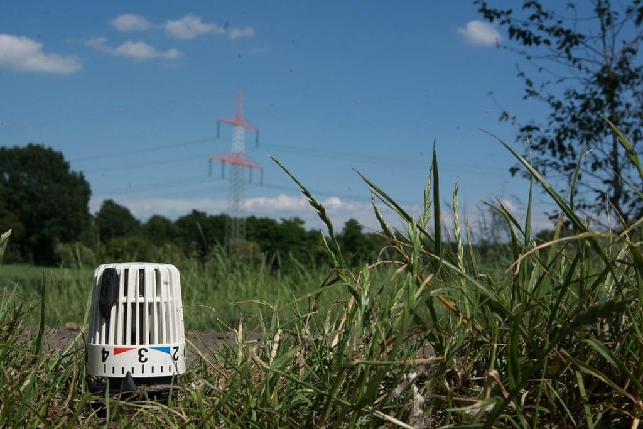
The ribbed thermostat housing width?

About 5.0 centimeters.

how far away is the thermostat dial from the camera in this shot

About 48.7 centimeters.

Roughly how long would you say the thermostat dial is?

About 5.1 centimeters.

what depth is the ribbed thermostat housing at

About 49.1 centimeters.

